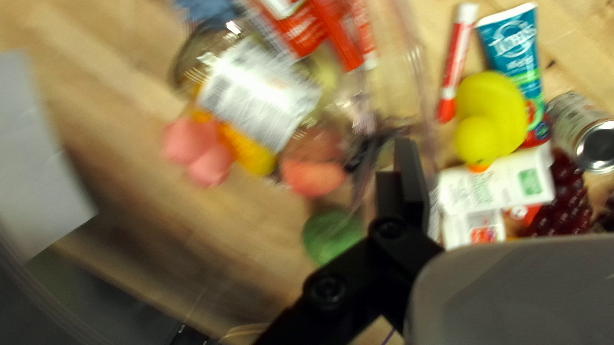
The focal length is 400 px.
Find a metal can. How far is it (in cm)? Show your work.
Pixel: (590, 135)
Edges: (571, 157), (602, 110)
Apparent span = √((602 - 571)² + (157 - 110)²) = 56 px
Physical span ≈ 5.0 cm
Distance from the camera = focal length × physical span / apparent span = 400 × 5.0 / 56 = 35.7 cm
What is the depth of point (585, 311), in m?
0.065
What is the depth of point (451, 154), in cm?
46.3
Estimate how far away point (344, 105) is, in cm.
42.9
